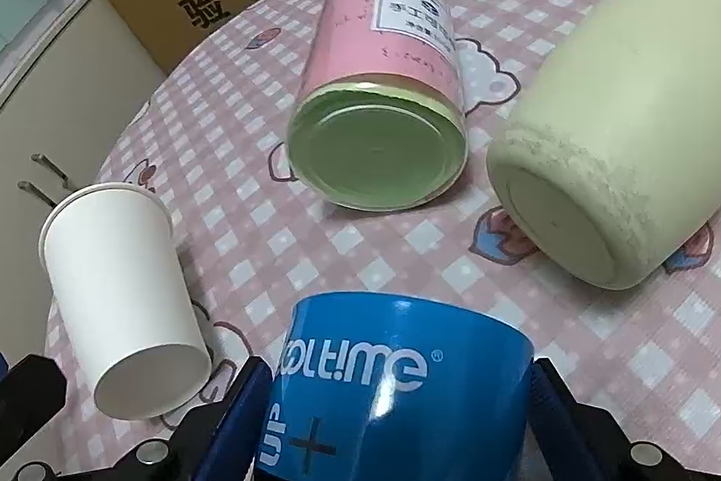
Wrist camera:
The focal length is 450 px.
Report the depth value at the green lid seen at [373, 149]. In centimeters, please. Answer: 16
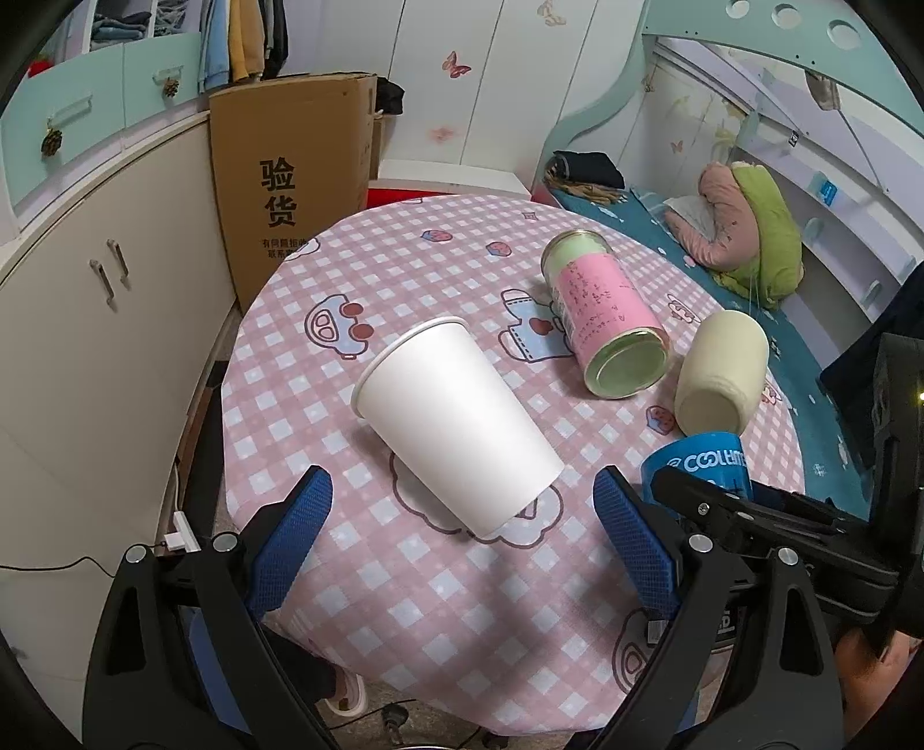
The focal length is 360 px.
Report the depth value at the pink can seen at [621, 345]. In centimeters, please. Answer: 20
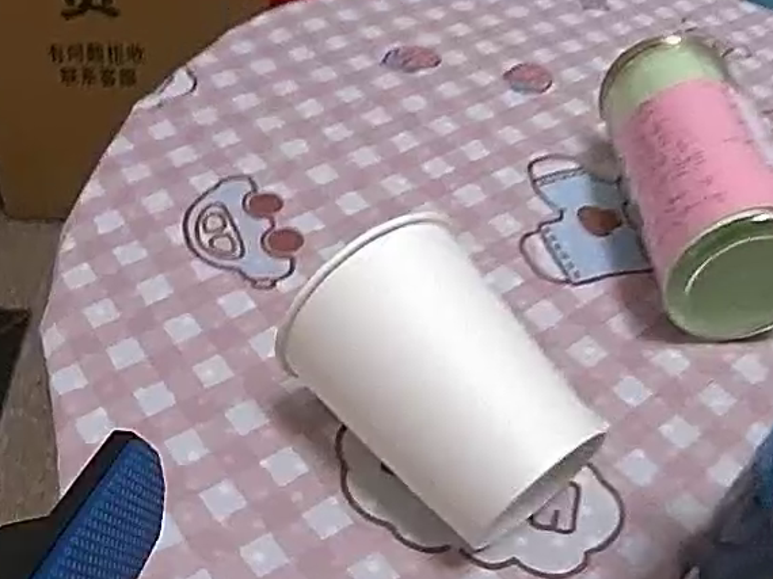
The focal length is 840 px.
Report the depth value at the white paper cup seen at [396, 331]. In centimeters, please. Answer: 23
